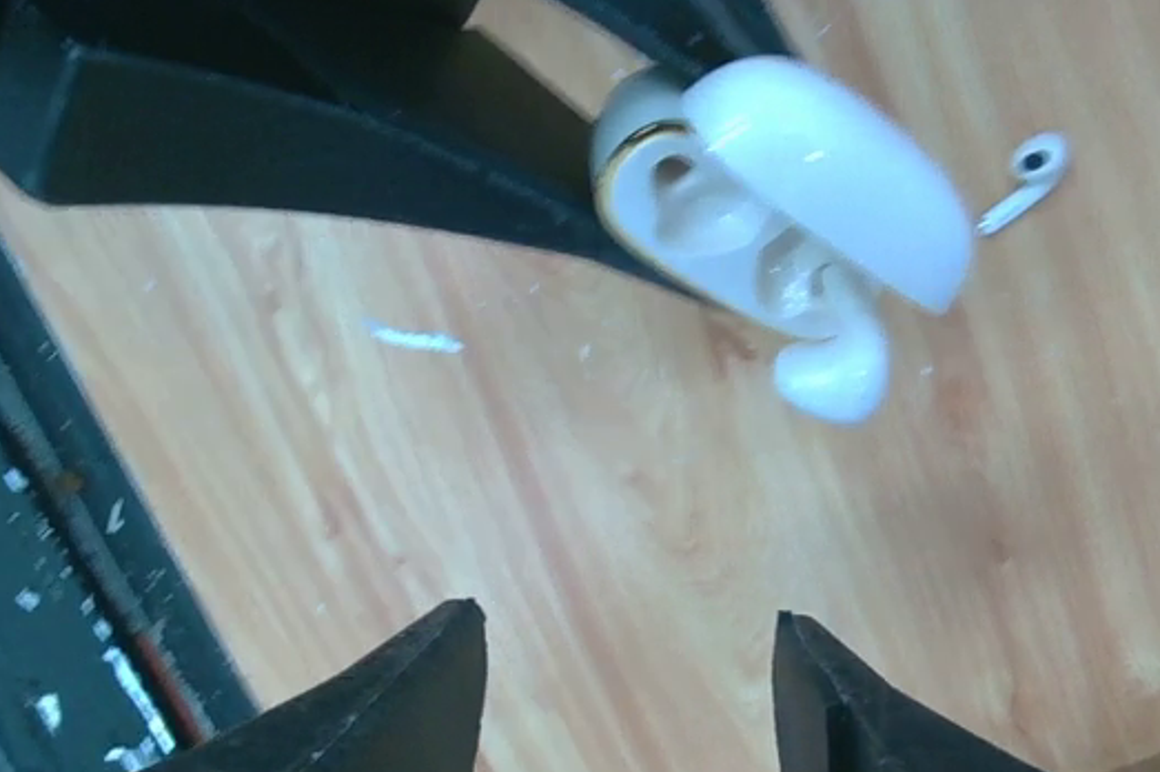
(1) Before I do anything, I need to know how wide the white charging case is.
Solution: I'd say 49 mm.
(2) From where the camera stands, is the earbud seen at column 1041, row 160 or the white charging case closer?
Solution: It's the white charging case.
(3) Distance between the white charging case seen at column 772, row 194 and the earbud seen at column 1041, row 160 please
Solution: Roughly 183 mm in a straight line.
